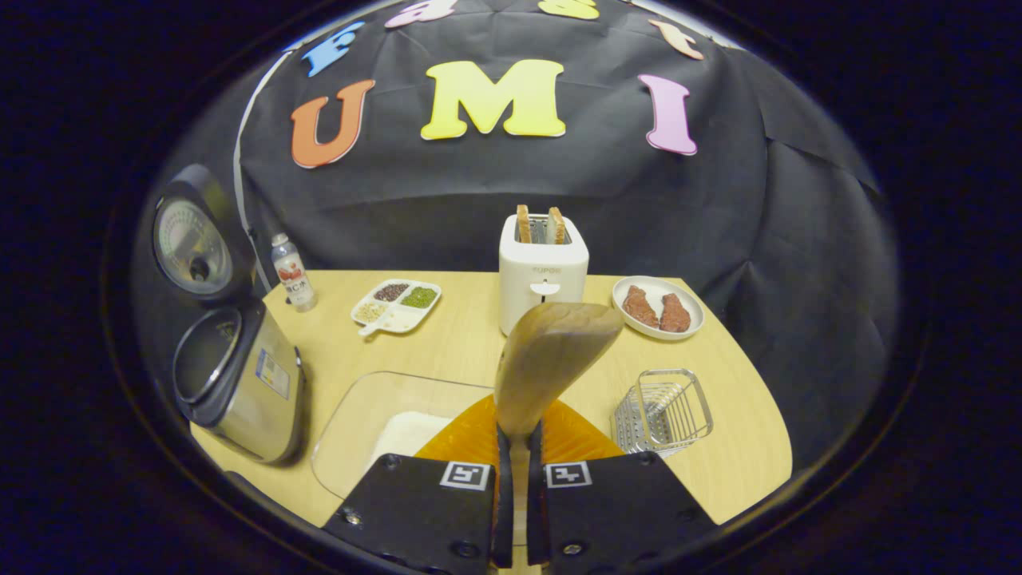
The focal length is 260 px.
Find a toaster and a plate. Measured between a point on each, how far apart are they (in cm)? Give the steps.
Toaster: pixel (544, 268), depth ≈ 31.9 cm
Plate: pixel (655, 286), depth ≈ 51.2 cm
Gap across the image ≈ 28.0 cm
Depth gap = 51.2 − 31.9 = 19.3 cm
Distance = √(gap across the image² + depth gap²) = √(28.0² + 19.3²) = 34.0 cm
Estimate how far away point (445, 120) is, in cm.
48.4
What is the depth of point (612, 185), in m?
0.570
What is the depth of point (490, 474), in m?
0.061
